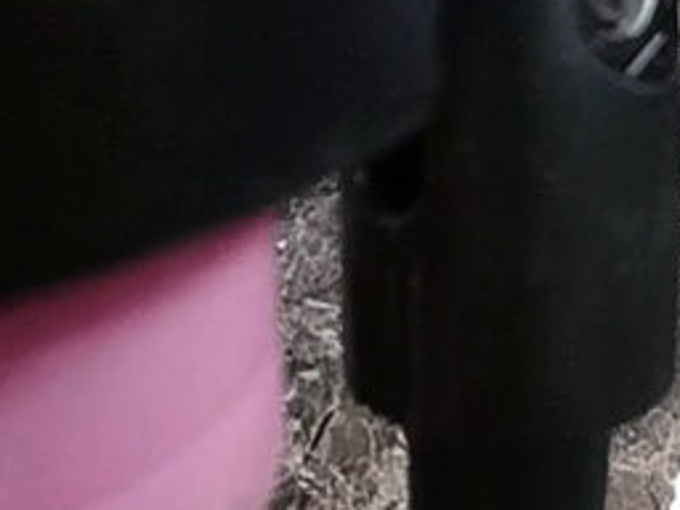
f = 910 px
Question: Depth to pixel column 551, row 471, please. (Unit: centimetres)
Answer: 6.5 centimetres.

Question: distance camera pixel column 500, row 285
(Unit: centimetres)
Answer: 6.0 centimetres.

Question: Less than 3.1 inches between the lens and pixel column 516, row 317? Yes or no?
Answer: Yes.

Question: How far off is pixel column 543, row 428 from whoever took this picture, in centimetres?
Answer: 6.3 centimetres.

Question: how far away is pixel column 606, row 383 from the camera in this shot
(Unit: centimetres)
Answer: 6.2 centimetres.

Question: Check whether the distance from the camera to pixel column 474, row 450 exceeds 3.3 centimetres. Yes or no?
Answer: Yes.

